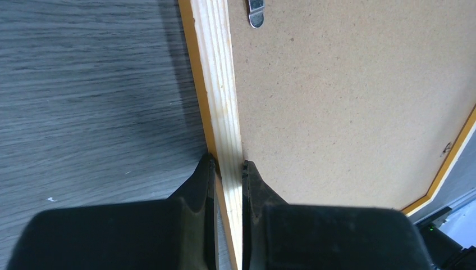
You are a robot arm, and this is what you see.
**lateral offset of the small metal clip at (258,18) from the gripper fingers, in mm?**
13 mm right

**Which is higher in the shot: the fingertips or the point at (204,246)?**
the fingertips

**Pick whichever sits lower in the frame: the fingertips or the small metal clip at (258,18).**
the fingertips

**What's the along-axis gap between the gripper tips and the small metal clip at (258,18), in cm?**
3.5 cm

